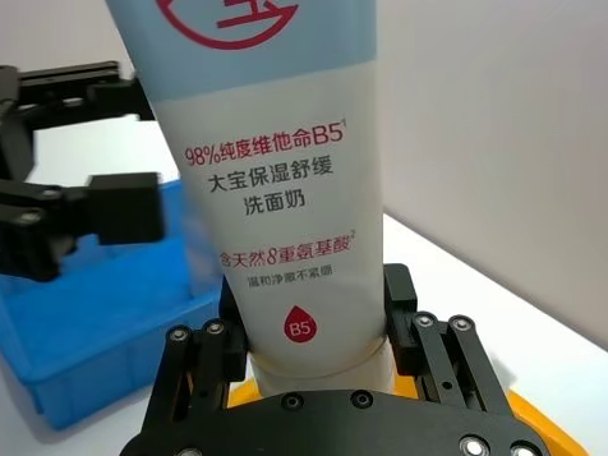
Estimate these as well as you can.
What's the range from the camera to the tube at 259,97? About 4.1 inches
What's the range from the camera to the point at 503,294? About 20.5 inches
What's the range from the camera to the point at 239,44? About 3.8 inches
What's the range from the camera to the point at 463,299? About 20.2 inches
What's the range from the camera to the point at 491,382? About 5.4 inches
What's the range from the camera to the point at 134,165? About 26.6 inches
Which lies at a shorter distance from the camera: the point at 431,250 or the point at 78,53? The point at 431,250
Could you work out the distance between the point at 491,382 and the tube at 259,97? About 3.8 inches
